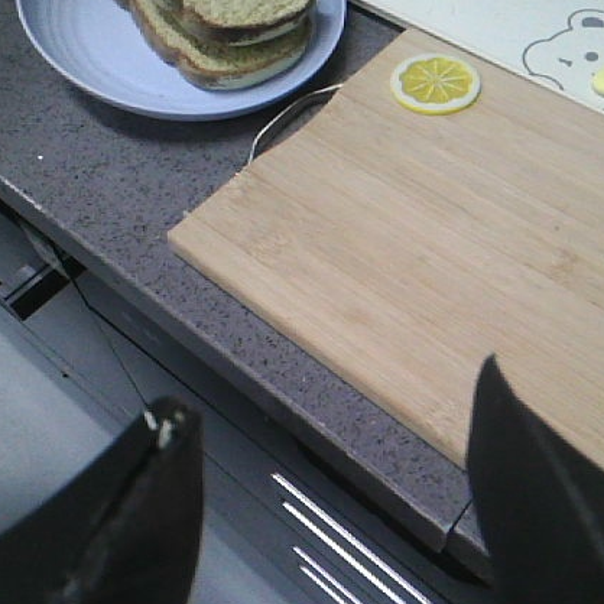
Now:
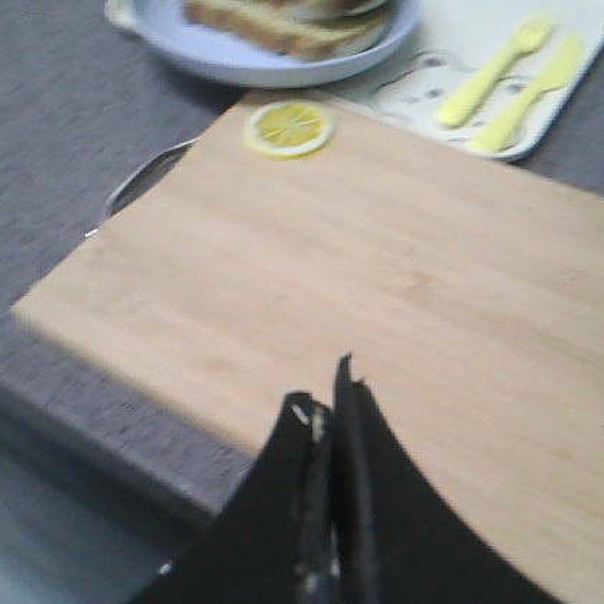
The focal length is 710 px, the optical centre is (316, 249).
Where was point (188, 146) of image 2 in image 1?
[333, 92]
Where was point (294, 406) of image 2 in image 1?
on the gripper
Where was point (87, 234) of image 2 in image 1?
[236, 172]
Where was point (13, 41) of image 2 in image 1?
out of view
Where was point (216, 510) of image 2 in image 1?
[349, 452]
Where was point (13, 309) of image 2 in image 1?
[166, 235]
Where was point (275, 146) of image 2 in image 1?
[420, 101]
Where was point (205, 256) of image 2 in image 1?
[349, 207]
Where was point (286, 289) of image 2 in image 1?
[428, 250]
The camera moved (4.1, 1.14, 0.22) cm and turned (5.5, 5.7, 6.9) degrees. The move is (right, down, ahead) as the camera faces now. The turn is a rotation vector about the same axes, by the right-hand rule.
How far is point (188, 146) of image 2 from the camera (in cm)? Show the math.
Same point in image 1: (333, 92)
Lens distortion: small
With the camera's turn undone = (333, 92) rotated by (-5.5, -5.7, -6.9) degrees = (248, 165)
Shift in x = 248 - 188 = 60 px
Pixels from centre = 248 - 316 = -68 px
Depth = (focal length × move right - pixels from centre × move ahead) / shift = (710 × 4.1 - (-68) × 0.22) / 60 = (2911 - (-14.96)) / 60 = 2925.96 / 60 = 48.8 cm
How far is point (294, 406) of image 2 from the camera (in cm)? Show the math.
Same point in image 1: it moves with the camera, so can't triangulate
Estimated depth ≈ 10.7 cm
